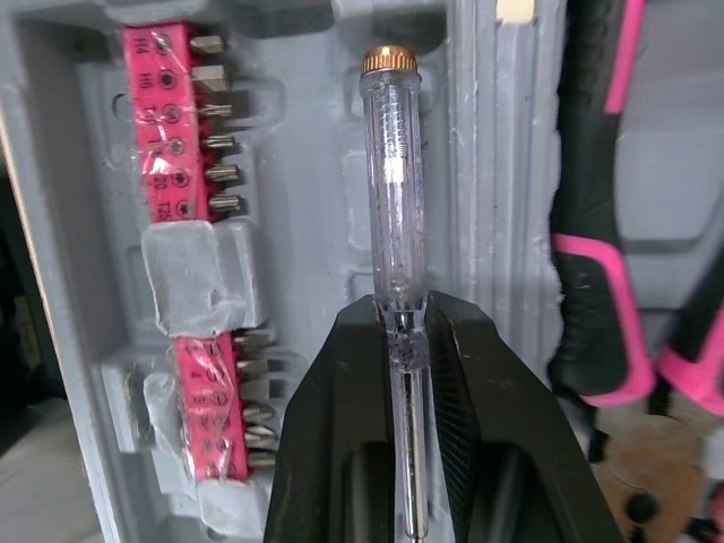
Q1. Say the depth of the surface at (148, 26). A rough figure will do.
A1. The camera is 4 in from the surface at (148, 26).

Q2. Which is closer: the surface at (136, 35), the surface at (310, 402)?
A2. Should be the surface at (310, 402).

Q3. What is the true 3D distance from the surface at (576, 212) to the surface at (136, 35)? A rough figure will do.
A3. About 4 in, straight-line.

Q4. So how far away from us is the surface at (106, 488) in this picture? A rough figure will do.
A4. It's roughly 5 in from the lens.

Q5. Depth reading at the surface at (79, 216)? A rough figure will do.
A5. Maybe 5 in.

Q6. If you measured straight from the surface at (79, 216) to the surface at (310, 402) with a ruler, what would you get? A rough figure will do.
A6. roughly 4 in

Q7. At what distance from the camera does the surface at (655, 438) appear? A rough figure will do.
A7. I'd estimate 4 in.

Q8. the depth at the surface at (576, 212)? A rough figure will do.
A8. About 4 in from the camera.

